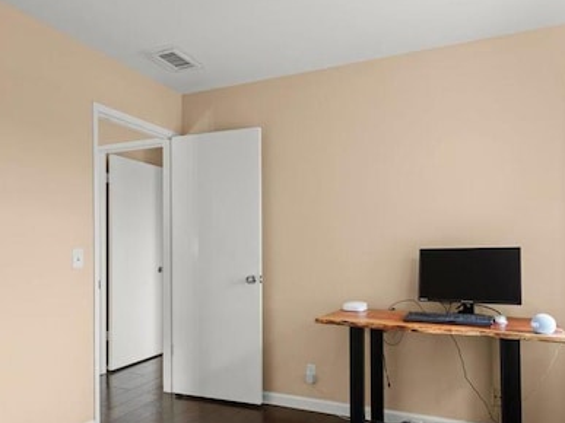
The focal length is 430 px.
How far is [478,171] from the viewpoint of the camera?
115 inches

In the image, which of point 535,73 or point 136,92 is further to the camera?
point 136,92

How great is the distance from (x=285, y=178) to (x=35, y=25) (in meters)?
1.92

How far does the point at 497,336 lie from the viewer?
7.20ft

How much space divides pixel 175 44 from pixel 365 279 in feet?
6.94

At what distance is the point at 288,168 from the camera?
3495mm

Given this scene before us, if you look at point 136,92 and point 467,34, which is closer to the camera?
point 467,34

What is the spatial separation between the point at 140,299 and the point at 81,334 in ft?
6.01

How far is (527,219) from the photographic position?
2767 millimetres

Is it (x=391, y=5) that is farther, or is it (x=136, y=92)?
(x=136, y=92)

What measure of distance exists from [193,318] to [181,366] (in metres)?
0.43

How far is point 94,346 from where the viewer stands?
2907 mm

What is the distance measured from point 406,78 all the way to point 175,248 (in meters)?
2.28

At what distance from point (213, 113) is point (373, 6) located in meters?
1.72

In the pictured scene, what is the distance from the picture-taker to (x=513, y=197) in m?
2.82

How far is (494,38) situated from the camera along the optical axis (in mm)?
2936

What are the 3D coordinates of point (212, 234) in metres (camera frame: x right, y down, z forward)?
(-0.59, 0.20, 3.59)

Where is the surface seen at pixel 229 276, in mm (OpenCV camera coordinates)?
(-434, 543, 3510)

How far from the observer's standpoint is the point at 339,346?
3210 mm

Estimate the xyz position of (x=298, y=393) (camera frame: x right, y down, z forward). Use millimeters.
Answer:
(125, 1444, 3307)

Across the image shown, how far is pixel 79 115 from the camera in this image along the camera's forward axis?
9.64 feet
